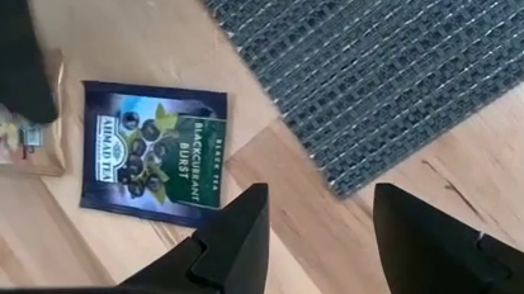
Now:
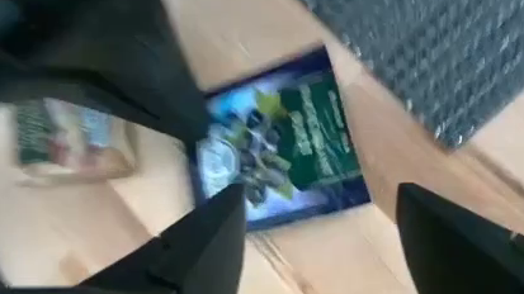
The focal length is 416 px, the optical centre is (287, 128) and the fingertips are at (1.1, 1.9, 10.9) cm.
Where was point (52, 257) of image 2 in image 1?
out of view
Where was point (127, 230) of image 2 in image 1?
[55, 221]
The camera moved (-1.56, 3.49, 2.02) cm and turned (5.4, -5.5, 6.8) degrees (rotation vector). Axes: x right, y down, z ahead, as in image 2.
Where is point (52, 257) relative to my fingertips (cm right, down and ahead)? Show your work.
Same point in image 1: out of view, so can't triangulate
Depth by eye ≈ 22.1 cm
Right of the camera ≈ -12.7 cm
Down from the camera ≈ 7.0 cm
From the fingertips = (right, down, depth) - fingertips = (-12.7, 7.0, 22.1) - (1.1, 1.9, 10.9) = (-13.8, 5.1, 11.2) cm
Between the fingers? no
